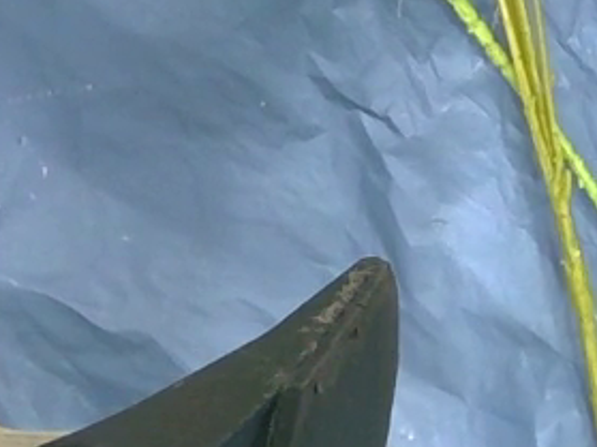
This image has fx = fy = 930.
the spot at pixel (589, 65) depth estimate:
12.7 in
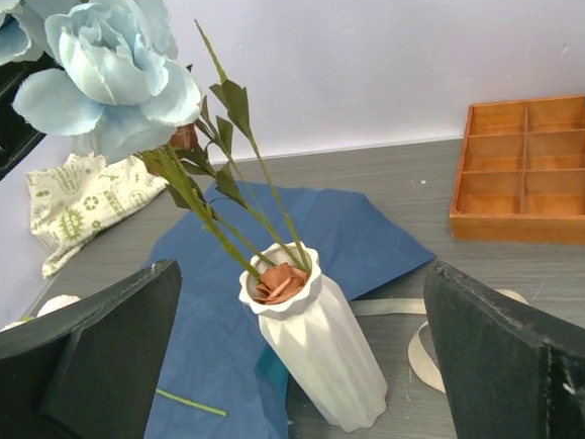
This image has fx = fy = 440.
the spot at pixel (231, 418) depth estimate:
21.2 in
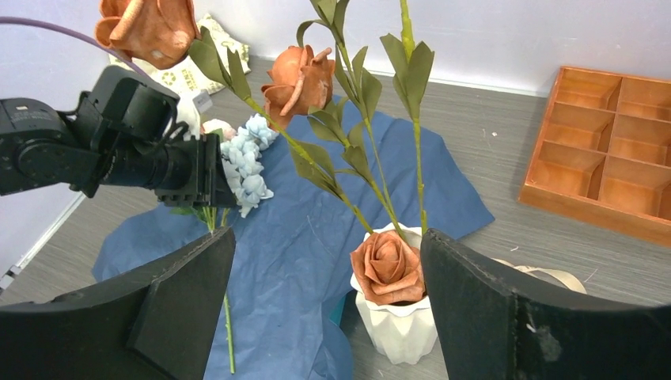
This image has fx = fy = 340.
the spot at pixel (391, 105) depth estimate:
26.0 in
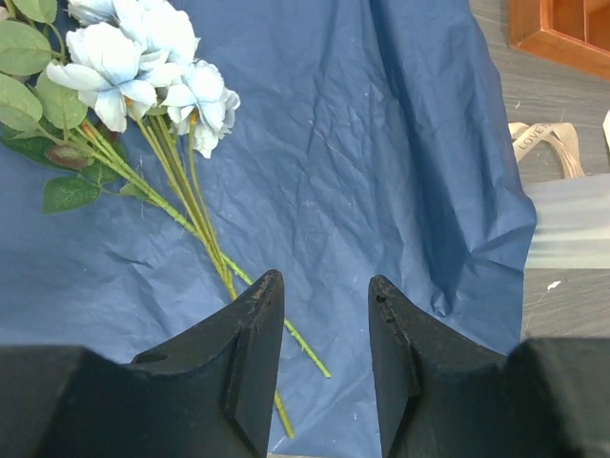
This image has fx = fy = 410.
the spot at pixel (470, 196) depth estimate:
14.2 in
